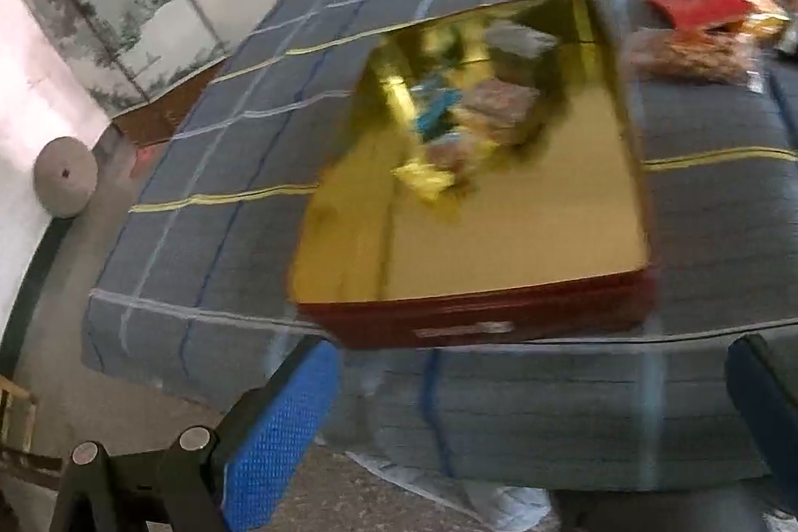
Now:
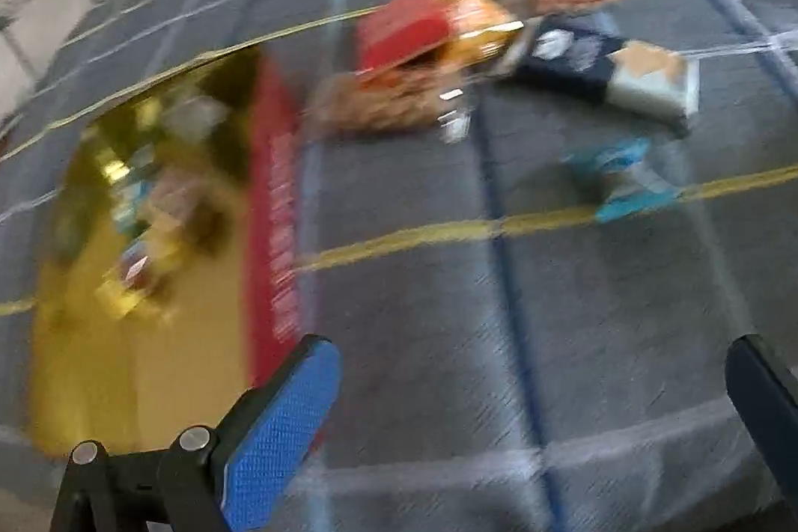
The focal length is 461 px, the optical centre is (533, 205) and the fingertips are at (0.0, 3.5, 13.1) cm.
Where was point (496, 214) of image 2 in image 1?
out of view
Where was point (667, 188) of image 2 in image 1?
out of view
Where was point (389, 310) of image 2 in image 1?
[729, 204]
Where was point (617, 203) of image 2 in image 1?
out of view
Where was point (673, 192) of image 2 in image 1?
out of view
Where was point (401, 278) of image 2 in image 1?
[736, 182]
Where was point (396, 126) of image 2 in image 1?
[709, 74]
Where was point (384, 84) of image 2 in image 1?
[696, 42]
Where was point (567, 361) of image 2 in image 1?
out of view
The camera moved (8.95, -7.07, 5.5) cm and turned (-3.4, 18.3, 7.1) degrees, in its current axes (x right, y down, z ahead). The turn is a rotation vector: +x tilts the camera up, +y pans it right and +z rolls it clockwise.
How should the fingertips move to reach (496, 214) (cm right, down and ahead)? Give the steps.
Same point in image 1: out of view, so can't triangulate
Depth by eye ≈ 22.8 cm
Right of the camera = (x − centre x) × depth ÷ focal length = (496 − 533) × 22.8 ÷ 461 = -1.8 cm
Down from the camera = (y − centre y) × depth ÷ focal length = (214 − 205) × 22.8 ÷ 461 = 0.4 cm
From the fingertips = (right, down, depth) − fingertips = (-1.8, 0.4, 22.8) − (0.0, 3.5, 13.1) = (-1.8, -3.1, 9.7) cm
Is that point where the fingertips would close? no
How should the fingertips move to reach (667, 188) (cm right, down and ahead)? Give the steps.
Same point in image 1: out of view, so can't triangulate
Depth by eye ≈ 21.6 cm
Right of the camera ≈ 6.5 cm
Down from the camera ≈ -0.8 cm
From the fingertips = (right, down, depth) − fingertips = (6.5, -0.8, 21.6) − (0.0, 3.5, 13.1) = (6.5, -4.3, 8.5) cm
Is that point where the fingertips would close? no
